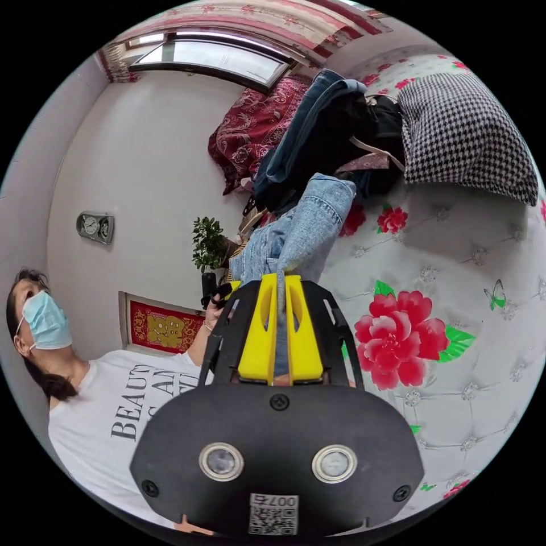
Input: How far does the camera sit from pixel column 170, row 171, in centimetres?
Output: The camera is 110.4 cm from pixel column 170, row 171.
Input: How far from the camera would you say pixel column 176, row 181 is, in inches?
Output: Its depth is about 45.6 in.
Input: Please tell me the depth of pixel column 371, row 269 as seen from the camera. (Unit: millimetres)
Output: 353 mm, roughly.
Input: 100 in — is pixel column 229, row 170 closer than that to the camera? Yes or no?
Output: Yes
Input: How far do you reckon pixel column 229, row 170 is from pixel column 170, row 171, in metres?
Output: About 0.567 m, straight-line.
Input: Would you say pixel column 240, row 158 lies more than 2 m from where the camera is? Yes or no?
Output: No
